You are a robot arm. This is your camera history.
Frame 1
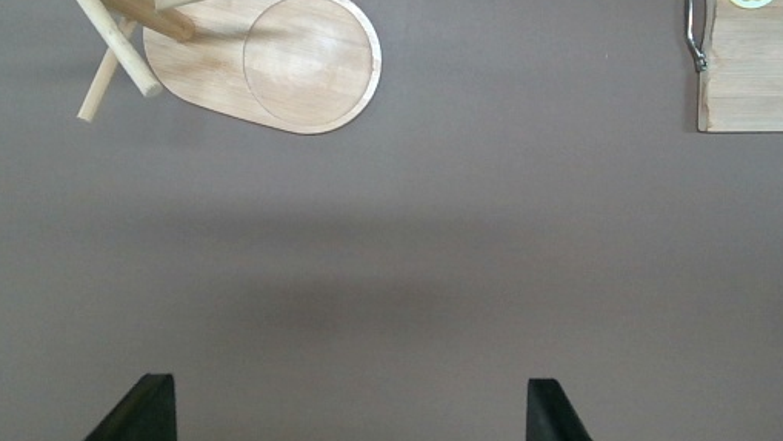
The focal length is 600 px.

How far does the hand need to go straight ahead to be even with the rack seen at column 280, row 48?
40.2 centimeters.
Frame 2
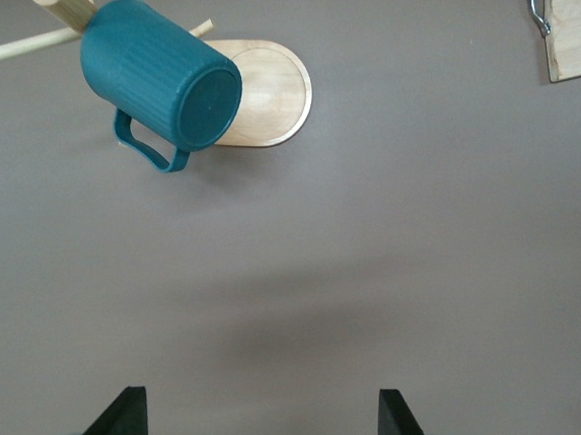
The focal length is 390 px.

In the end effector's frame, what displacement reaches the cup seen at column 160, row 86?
7.8 centimeters left / 16.2 centimeters up / 11.7 centimeters forward.
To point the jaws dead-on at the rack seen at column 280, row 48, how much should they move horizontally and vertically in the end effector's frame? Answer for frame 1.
9.3 centimeters left / 13.3 centimeters up.
